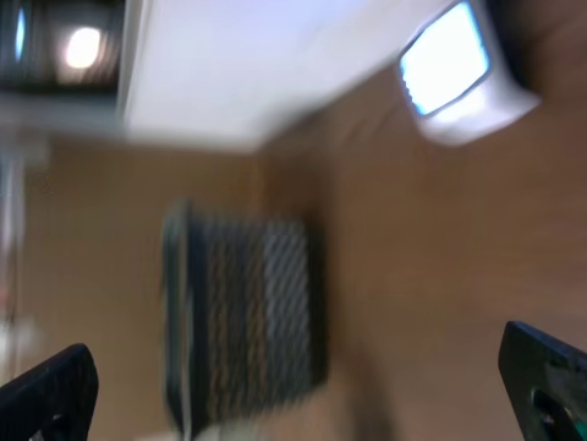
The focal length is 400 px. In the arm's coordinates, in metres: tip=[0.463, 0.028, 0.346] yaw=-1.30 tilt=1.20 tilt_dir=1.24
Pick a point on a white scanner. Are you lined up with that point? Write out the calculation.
White scanner: at (462, 71)
Where the gripper would land if it went straight down: right of the image
Offset right in the image ~ -0.168 m
Offset up in the image ~ 0.216 m
Image right, in the arm's axes = (cos(yaw), sin(yaw)) = (cos(-1.30), sin(-1.30)) = (0.267, -0.964)
Image up, in the arm's axes = (-sin(yaw), cos(yaw)) = (0.964, 0.267)
Move = offset right * image right + offset up * image up = -0.168 * (0.267, -0.964) + 0.216 * (0.964, 0.267) = (0.163, 0.220) m
New position = tip + move = (0.463, 0.028) + (0.163, 0.220) = (0.626, 0.248) m
Distance to move = sqrt(0.163**2 + 0.220**2) = 0.274 m
Lined up (within 0.02 m)? 0.274 >= 0.02, so no
